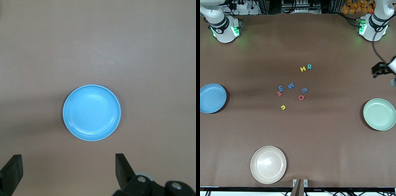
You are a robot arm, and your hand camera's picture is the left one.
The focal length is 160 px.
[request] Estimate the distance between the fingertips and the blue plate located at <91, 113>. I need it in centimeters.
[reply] 39.8 centimeters
